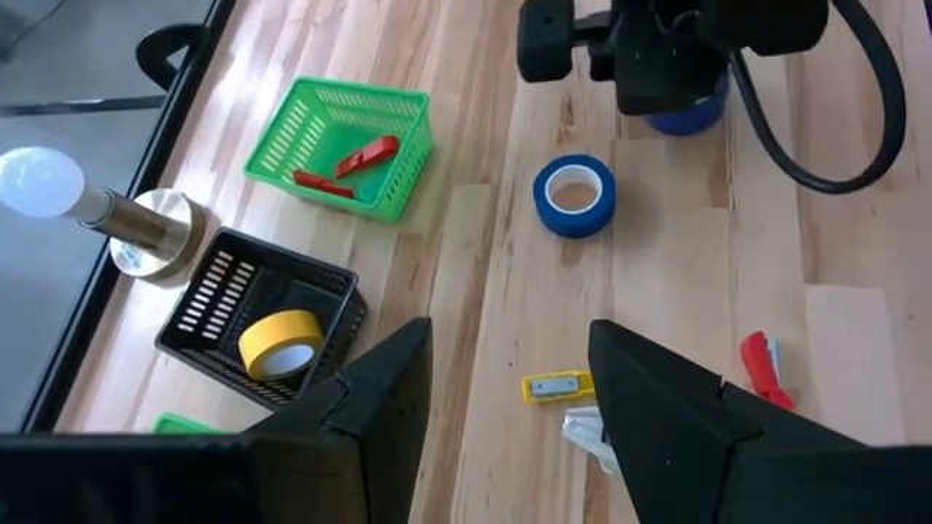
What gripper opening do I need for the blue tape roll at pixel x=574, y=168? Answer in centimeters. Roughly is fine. 6 centimeters
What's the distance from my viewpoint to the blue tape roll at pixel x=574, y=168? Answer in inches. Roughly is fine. 15 inches
